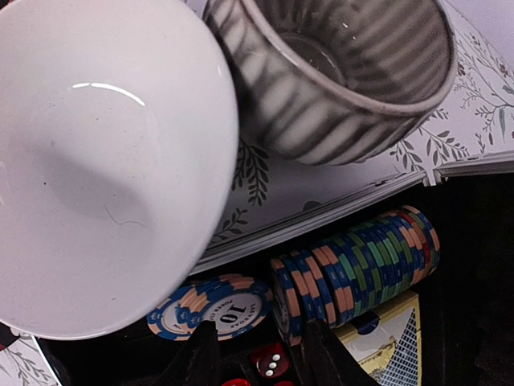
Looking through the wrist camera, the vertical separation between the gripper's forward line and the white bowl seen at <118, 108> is 0.075m up.
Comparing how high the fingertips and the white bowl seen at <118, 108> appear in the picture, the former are lower.
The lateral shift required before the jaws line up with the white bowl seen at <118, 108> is 0.062m left.
